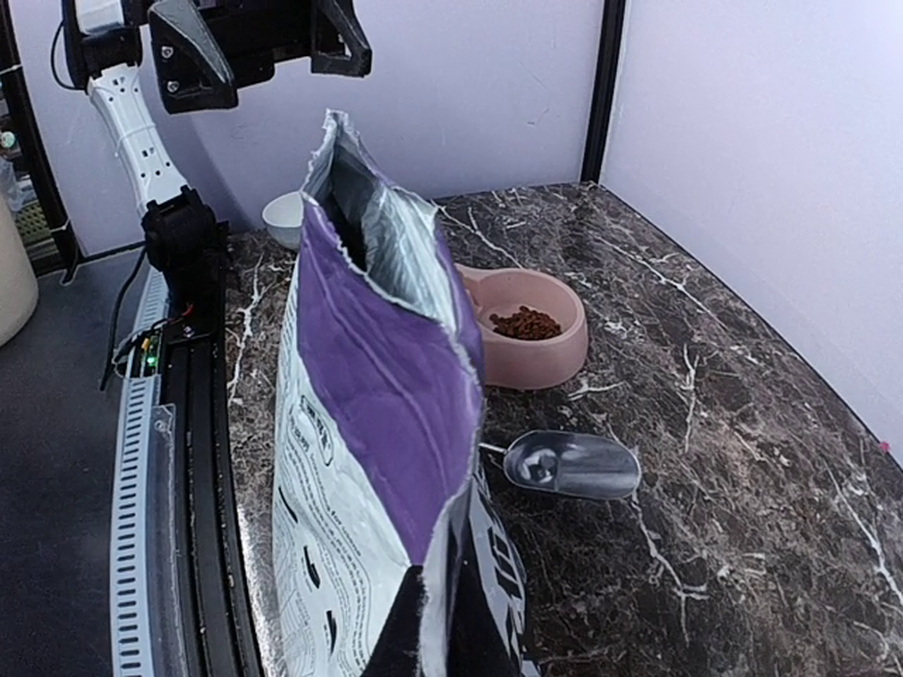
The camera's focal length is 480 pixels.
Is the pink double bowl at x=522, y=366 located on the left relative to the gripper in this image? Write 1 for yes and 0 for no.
0
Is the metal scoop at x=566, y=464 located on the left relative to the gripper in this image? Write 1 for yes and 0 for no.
0
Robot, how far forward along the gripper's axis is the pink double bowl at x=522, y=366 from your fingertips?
36.3 cm
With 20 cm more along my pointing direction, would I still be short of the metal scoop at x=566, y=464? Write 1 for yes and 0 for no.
1
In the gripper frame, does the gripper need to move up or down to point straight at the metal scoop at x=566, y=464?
down
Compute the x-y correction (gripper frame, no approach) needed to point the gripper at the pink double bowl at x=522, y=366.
right 8.3 cm; down 14.5 cm
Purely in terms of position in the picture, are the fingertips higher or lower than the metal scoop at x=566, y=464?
lower
